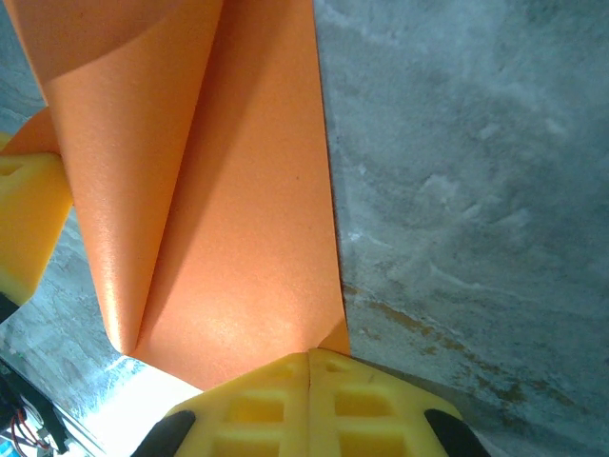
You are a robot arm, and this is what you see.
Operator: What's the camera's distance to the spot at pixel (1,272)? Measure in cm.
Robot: Depth: 9.2 centimeters.
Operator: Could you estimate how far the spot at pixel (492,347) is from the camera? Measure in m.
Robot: That's 0.064 meters.
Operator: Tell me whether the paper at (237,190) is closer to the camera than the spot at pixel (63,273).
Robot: Yes
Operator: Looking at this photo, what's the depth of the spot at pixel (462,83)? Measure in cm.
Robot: The spot at pixel (462,83) sits about 5.1 centimeters away.
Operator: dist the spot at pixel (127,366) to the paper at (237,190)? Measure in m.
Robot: Approximately 0.137 meters.
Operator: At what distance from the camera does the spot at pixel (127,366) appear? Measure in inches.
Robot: Depth: 6.9 inches.
